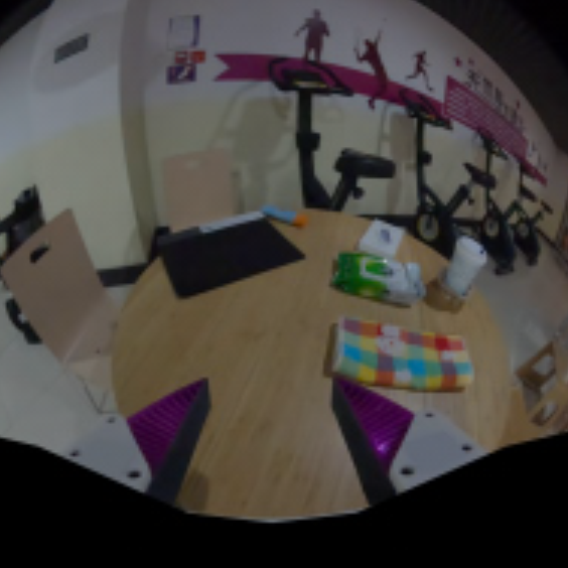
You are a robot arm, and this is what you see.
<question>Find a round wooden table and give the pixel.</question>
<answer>(252, 339)</answer>
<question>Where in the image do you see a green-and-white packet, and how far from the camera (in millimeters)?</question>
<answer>(379, 261), 601 mm</answer>
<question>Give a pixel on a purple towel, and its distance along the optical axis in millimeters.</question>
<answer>not in the image</answer>
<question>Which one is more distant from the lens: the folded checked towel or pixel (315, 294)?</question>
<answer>pixel (315, 294)</answer>
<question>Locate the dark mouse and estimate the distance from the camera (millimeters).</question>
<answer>no dark mouse visible</answer>
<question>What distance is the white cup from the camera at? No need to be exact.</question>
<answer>507 mm</answer>
